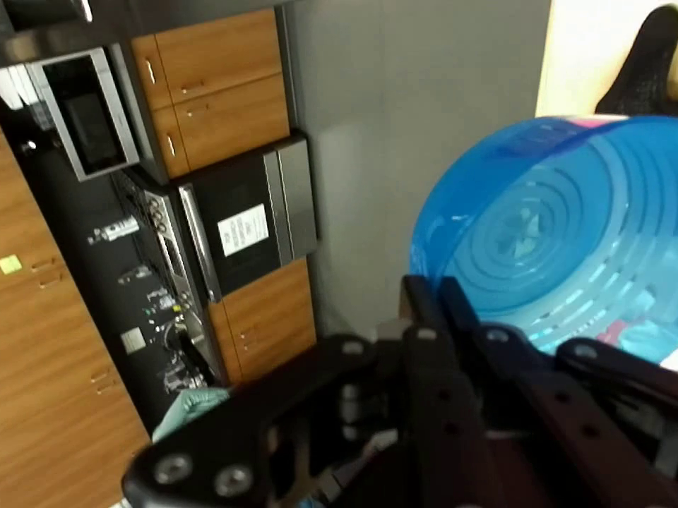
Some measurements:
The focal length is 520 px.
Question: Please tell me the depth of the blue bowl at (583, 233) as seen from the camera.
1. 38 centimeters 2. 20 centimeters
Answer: 2. 20 centimeters

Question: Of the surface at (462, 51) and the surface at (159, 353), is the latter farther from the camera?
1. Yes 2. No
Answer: 1. Yes

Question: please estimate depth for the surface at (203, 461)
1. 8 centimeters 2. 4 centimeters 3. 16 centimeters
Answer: 1. 8 centimeters

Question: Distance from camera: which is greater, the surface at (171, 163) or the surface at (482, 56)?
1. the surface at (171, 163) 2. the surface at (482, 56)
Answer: 1. the surface at (171, 163)

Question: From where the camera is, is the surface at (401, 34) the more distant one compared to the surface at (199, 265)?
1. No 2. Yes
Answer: 1. No

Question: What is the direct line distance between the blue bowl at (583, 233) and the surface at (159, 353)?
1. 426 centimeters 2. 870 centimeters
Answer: 1. 426 centimeters

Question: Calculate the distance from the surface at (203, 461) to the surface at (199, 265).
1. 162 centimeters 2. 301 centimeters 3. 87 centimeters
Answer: 2. 301 centimeters

